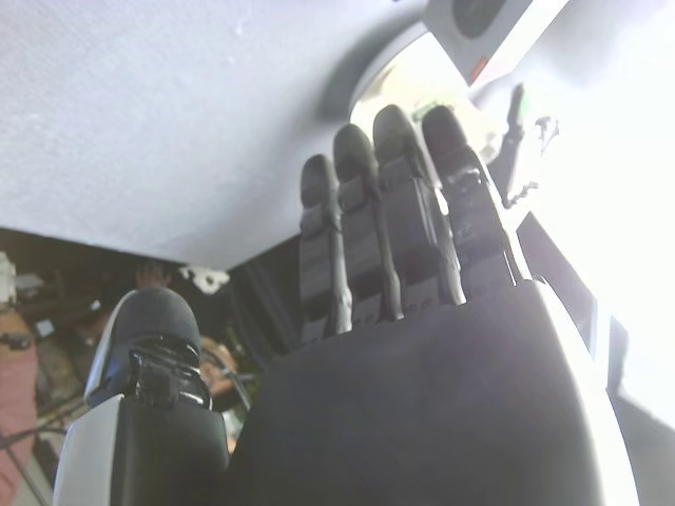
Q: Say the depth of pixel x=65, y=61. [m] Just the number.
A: 0.183
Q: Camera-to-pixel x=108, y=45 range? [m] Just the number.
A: 0.189
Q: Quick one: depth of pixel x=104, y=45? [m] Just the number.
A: 0.188
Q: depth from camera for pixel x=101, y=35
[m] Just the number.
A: 0.182
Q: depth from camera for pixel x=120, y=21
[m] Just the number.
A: 0.181
